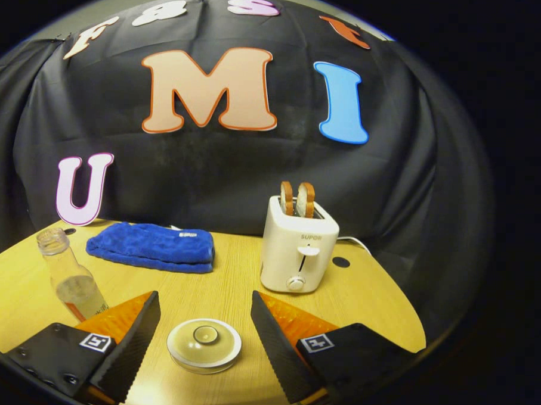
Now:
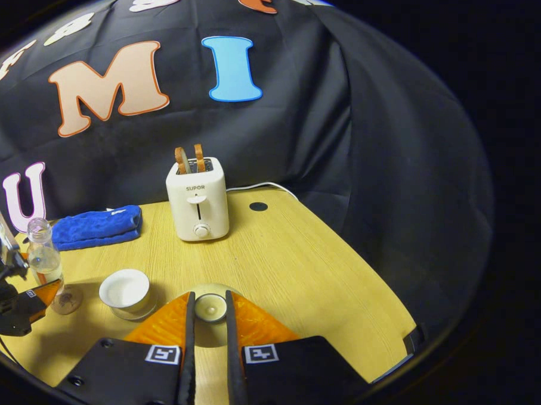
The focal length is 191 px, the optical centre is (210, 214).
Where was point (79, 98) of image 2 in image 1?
[175, 93]
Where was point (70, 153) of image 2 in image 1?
[148, 153]
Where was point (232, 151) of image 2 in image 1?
[330, 197]
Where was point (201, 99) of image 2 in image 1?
[309, 131]
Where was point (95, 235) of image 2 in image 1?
[159, 257]
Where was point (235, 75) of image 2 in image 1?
[346, 112]
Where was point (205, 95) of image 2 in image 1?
[314, 127]
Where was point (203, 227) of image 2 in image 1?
[300, 280]
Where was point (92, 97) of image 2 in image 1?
[191, 96]
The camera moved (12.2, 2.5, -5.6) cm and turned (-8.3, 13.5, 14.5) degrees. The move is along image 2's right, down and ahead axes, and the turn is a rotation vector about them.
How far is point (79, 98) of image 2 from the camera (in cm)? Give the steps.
Same point in image 1: (175, 93)
Lens distortion: too large to triangulate
Estimated depth ~ 38.1 cm
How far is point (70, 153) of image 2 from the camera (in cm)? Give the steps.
Same point in image 1: (148, 153)
Lens distortion: too large to triangulate
Estimated depth ~ 50.9 cm
